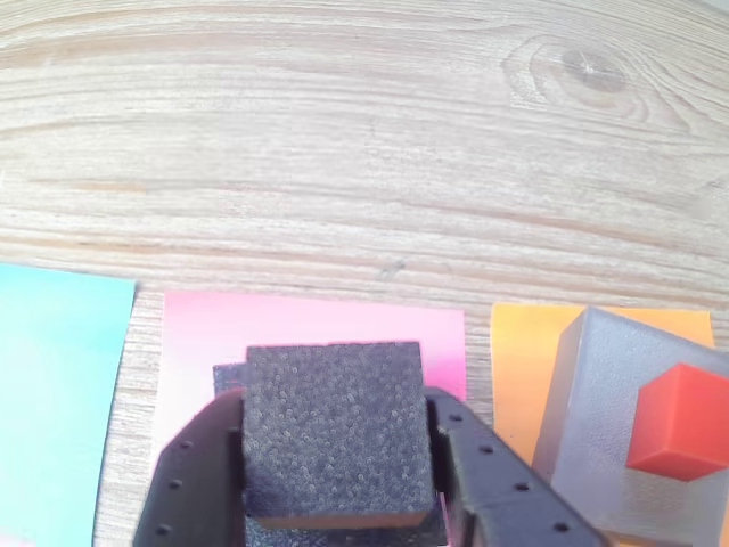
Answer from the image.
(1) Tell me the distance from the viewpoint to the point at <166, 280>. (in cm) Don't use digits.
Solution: twenty-one centimetres
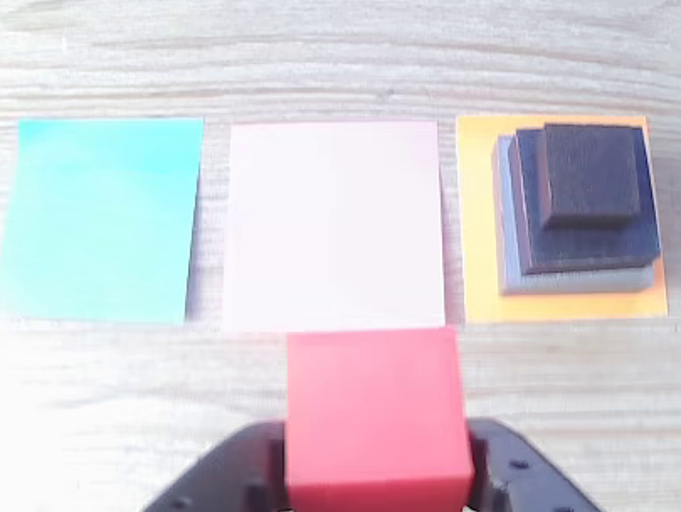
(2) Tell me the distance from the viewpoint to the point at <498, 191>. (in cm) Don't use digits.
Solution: thirty-one centimetres
